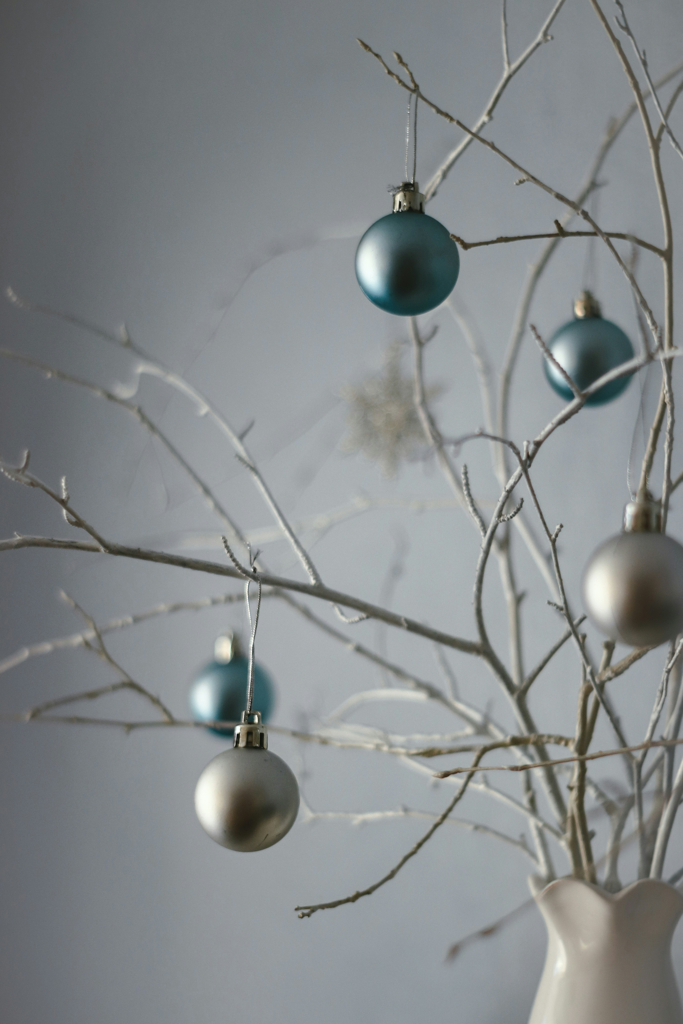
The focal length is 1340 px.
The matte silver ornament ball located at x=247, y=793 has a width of 3.7 cm.
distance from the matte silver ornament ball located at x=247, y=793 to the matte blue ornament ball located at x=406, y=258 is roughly 19.7 cm
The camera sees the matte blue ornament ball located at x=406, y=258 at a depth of 47.5 cm.
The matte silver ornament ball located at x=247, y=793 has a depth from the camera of 47.3 cm.
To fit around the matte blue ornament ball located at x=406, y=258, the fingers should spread 3.7 cm.
